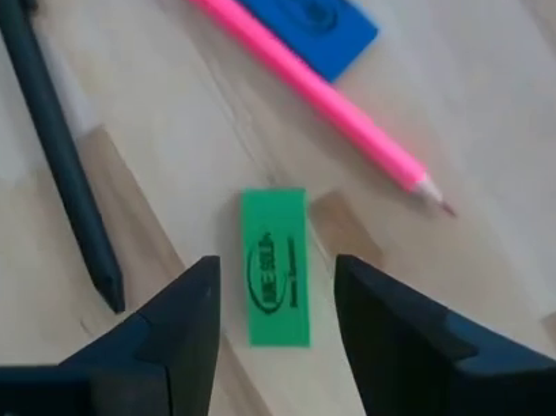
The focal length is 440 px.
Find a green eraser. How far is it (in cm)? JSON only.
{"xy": [275, 269], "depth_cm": 13.7}
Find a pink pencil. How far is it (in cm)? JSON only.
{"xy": [294, 74], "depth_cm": 12.8}
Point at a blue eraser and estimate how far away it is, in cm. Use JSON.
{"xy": [294, 10], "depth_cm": 12.7}
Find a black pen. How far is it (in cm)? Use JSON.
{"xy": [49, 129], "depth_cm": 14.2}
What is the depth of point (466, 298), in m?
0.132
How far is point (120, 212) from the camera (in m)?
0.147
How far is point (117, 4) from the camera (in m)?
0.139
